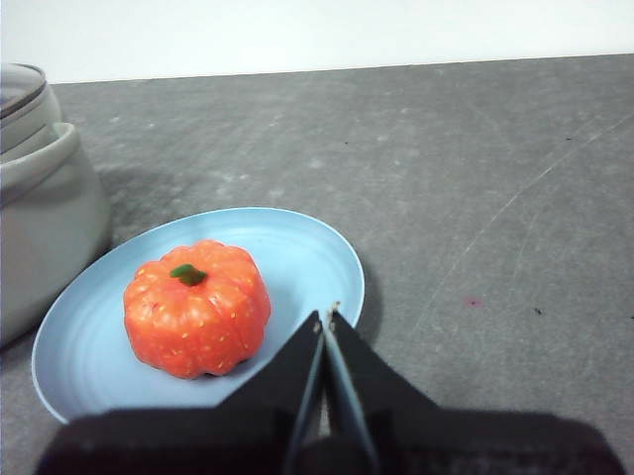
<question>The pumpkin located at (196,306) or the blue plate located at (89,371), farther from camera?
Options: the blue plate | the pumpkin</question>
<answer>the blue plate</answer>
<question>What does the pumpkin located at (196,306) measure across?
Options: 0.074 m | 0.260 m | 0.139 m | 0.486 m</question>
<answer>0.074 m</answer>
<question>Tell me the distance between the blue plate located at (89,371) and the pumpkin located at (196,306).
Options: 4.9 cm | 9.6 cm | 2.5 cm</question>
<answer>9.6 cm</answer>
